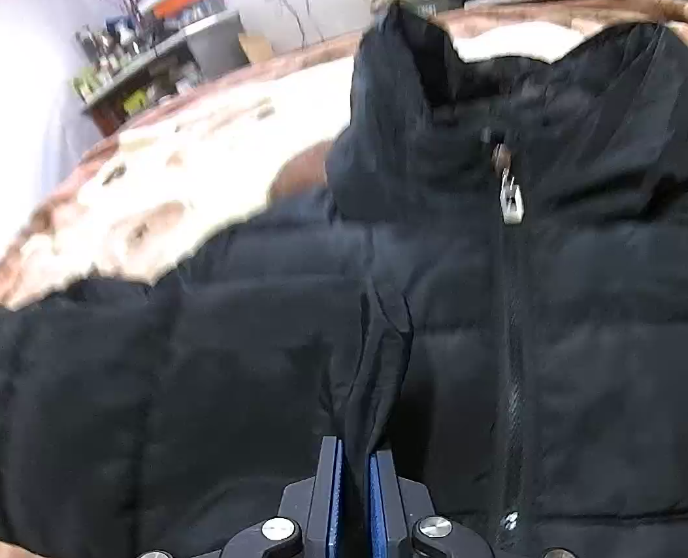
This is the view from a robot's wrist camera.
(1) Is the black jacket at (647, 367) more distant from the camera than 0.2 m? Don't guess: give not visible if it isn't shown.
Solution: no
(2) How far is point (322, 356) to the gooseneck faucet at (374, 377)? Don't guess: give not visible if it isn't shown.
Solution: not visible
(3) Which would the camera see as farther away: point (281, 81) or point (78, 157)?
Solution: point (78, 157)
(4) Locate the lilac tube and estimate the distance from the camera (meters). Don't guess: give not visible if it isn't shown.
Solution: not visible
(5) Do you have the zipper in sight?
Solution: yes
